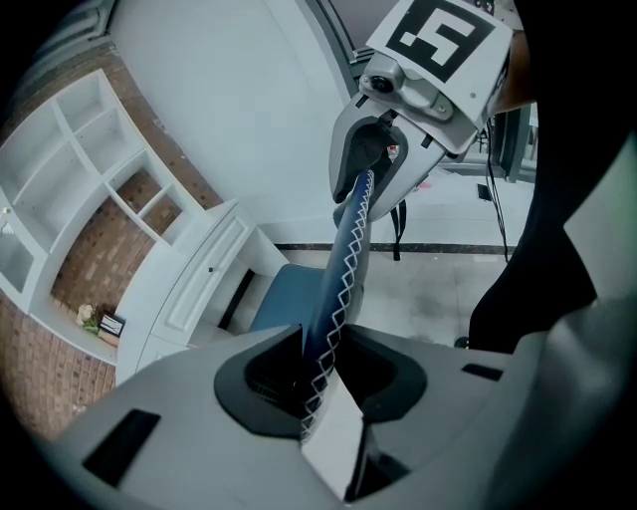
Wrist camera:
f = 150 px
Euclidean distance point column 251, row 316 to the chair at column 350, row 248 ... 1.270 metres
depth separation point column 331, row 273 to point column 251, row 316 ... 1.019 metres
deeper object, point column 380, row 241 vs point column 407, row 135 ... point column 380, row 241
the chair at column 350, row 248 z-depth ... 0.109 metres
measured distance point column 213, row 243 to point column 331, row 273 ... 0.594 metres
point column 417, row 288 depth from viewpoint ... 0.779 metres
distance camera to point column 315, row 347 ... 0.082 metres
